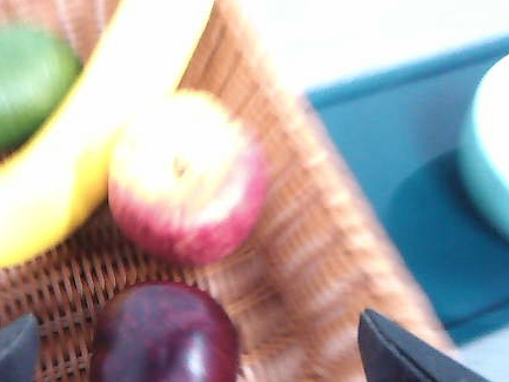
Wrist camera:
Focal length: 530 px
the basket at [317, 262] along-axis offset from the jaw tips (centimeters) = 10.6
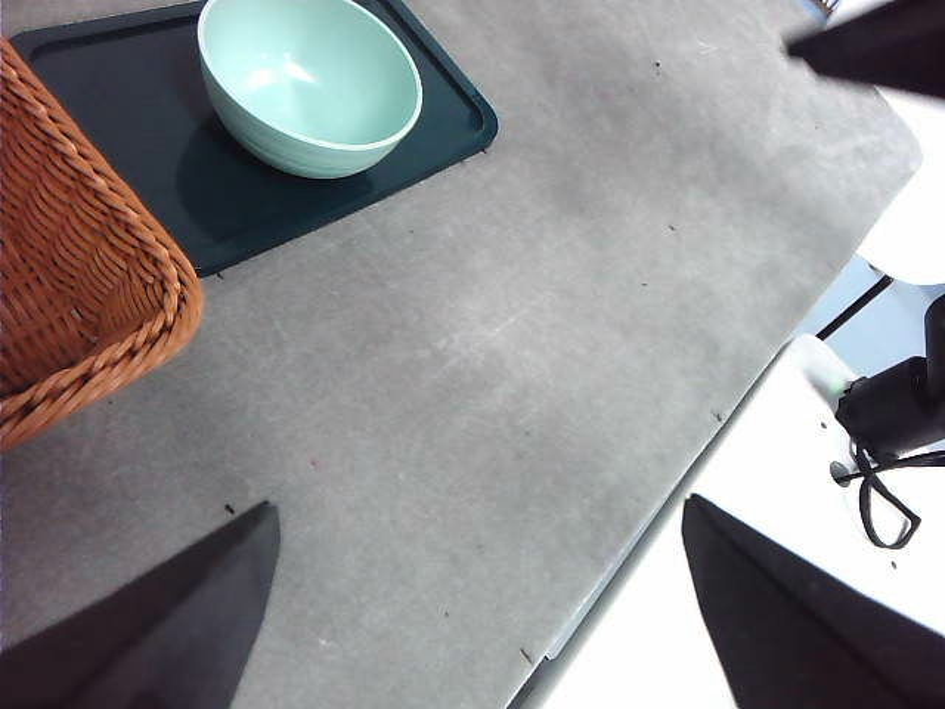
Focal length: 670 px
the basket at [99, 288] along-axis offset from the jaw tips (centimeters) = 18.0
